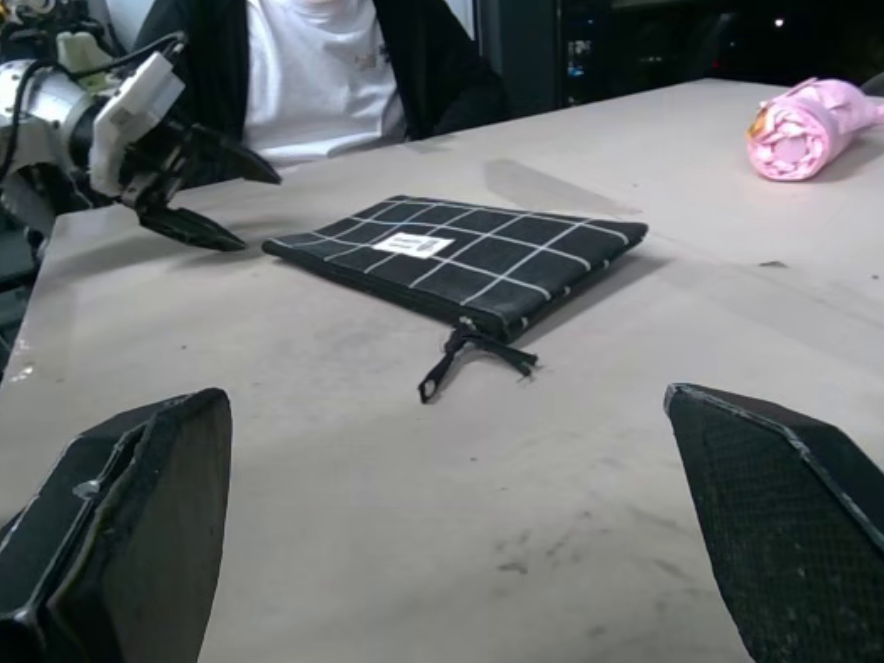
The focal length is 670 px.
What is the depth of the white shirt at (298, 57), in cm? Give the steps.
Real size ~ 18.7 cm
Edges: (250, 58), (387, 56)
Size in pixels = sqrt((387 - 250)**2 + (58 - 56)**2) = 137 px
Distance from the camera = focal length * real size / size in pixels = 670 * 18.7 / 137 = 91.5 cm
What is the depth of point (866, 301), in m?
0.307
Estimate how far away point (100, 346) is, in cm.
39.2
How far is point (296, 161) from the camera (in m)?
0.892
